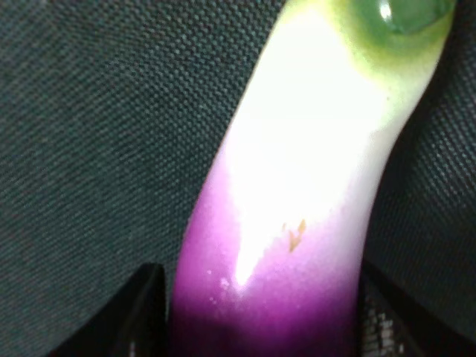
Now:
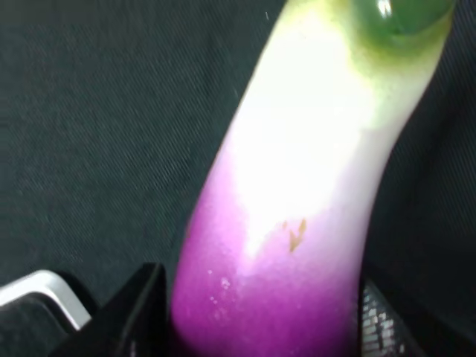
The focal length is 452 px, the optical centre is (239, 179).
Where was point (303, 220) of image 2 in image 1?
moved
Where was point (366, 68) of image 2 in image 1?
moved
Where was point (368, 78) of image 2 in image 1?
moved
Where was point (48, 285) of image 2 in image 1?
out of view
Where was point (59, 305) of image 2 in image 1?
out of view
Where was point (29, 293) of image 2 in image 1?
out of view
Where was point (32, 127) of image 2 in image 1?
out of view
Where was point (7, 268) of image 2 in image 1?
out of view
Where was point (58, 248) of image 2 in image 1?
out of view
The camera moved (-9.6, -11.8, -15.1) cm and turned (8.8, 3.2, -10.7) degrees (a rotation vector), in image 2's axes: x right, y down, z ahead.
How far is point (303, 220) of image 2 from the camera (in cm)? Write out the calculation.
Same point in image 1: it moved, so can't triangulate
Depth ~ 8.5 cm
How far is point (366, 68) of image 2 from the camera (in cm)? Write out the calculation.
Same point in image 1: it moved, so can't triangulate
Depth ~ 8.3 cm
